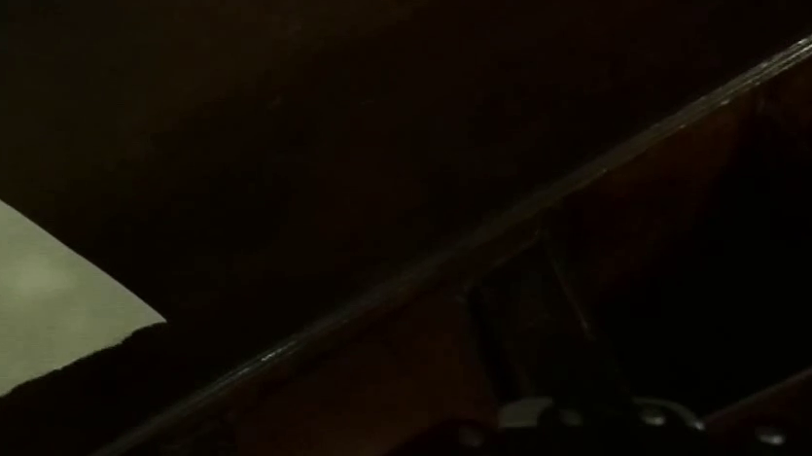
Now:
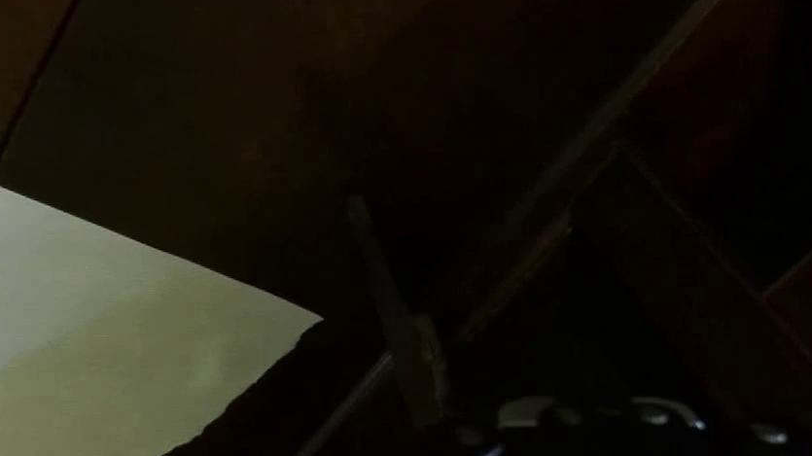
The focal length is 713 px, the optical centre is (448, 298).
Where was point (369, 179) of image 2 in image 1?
[268, 187]
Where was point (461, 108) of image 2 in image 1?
[394, 146]
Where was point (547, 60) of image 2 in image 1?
[497, 128]
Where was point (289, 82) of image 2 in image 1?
[211, 52]
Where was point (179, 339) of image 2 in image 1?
out of view
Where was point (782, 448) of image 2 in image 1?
on the gripper
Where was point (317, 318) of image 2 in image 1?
[159, 318]
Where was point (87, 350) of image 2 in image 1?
out of view
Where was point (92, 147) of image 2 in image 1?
out of view
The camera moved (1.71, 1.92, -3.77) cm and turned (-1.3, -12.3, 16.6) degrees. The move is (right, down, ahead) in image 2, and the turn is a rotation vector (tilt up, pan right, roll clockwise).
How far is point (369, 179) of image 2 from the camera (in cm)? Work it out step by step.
In image 1: (268, 187)
Lens distortion: small
Corrected for the turn = (268, 187) rotated by (1.3, 12.3, -16.6) degrees = (397, 207)
Parallax in x = 397 - 369 = 28 px
Pixels from centre = 397 - 448 = -51 px
Depth = (focal length × move right - pixels from centre × move ahead) / parallax = (713 × 1.71 - (-51) × (-3.77)) / 28 = (1219.23 - 192.27) / 28 = 1026.96 / 28 = 36.7 cm
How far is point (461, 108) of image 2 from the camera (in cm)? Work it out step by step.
In image 1: (394, 146)
Lens distortion: small
Corrected for the turn = (394, 146) rotated by (1.3, 12.3, -16.6) degrees = (502, 129)
Parallax in x = 502 - 461 = 41 px
Pixels from centre = 502 - 448 = 54 px
Depth = (focal length × move right - pixels from centre × move ahead) / parallax = (713 × 1.71 - 54 × (-3.77)) / 41 = (1219.23 - (-203.58)) / 41 = 1422.81 / 41 = 34.7 cm
